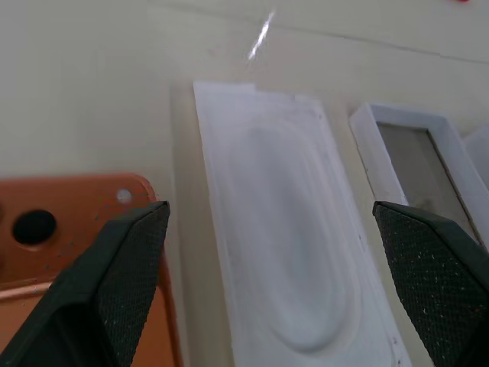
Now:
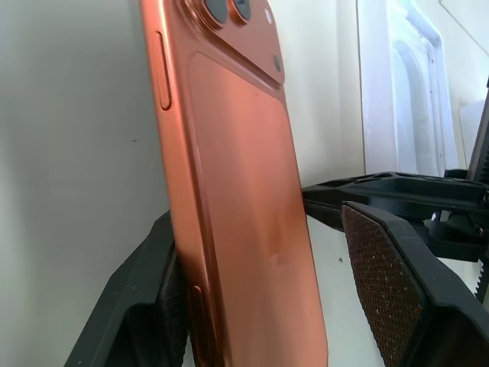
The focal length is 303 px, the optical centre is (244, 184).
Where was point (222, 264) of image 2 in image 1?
out of view
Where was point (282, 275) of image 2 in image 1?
out of view
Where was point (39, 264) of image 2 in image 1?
out of view
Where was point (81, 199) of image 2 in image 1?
out of view
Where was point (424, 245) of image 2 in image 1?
on the gripper
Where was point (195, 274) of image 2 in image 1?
out of view
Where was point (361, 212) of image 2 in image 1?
on the gripper
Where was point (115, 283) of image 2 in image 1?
on the gripper
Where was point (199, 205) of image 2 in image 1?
out of view
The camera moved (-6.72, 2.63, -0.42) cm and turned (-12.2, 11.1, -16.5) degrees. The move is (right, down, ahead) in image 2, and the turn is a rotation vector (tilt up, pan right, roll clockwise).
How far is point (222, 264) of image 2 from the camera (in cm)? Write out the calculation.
In image 1: out of view, so can't triangulate
Depth by eye ≈ 7.0 cm
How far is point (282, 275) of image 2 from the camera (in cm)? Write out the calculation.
In image 1: out of view, so can't triangulate
Depth by eye ≈ 10.7 cm
